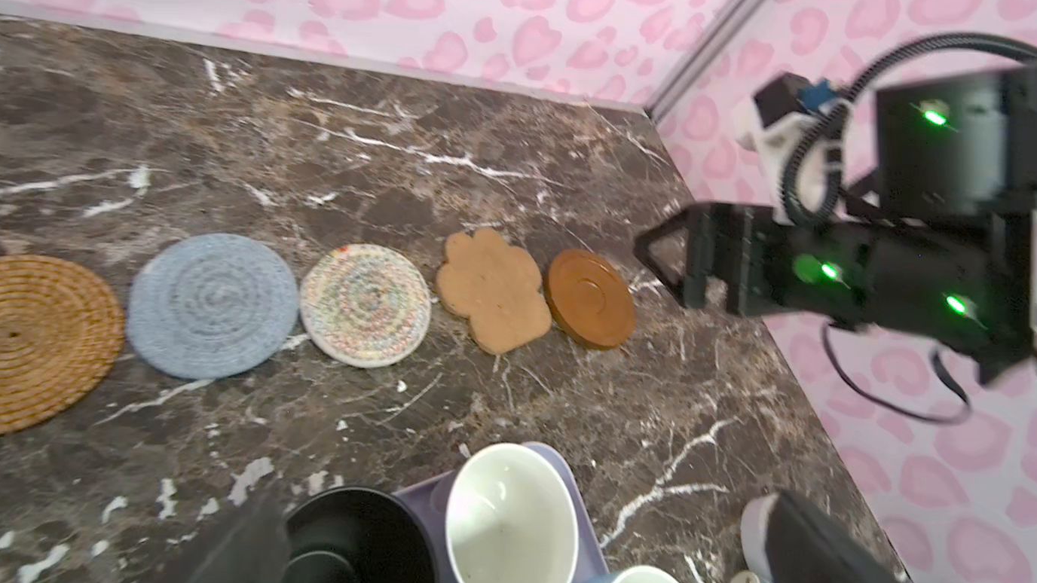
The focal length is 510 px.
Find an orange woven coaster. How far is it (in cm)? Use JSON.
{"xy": [5, 338], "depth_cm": 29.9}
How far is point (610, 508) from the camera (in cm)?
43.0
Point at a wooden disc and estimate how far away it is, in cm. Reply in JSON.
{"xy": [588, 294], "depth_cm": 54.0}
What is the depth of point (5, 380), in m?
0.289
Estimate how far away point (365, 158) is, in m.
0.509
